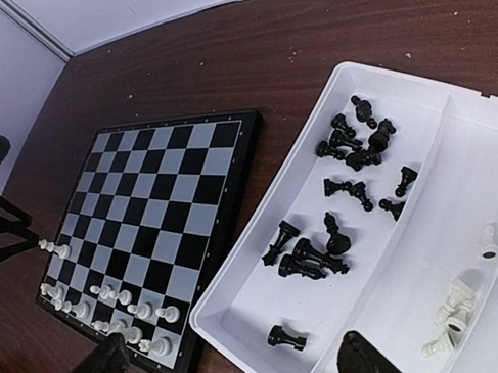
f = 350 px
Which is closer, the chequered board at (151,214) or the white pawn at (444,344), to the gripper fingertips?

the white pawn

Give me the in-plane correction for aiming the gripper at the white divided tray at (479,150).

I'd say 20.5 cm right and 0.6 cm up.

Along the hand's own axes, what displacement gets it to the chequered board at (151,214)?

The gripper should go 8.6 cm left, 10.8 cm down and 25.7 cm forward.

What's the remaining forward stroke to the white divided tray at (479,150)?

Around 15.9 cm to go.

